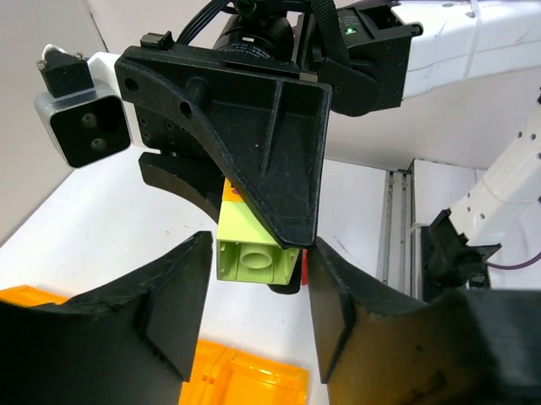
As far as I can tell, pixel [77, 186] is 73.3 cm from the camera.
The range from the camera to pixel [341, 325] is 7.4 cm.
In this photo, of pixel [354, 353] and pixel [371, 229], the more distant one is pixel [371, 229].
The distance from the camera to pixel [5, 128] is 59.5 cm.
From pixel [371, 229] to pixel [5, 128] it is 70.5 cm.
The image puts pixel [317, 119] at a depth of 14.5 cm.
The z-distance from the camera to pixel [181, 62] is 14.3 cm.
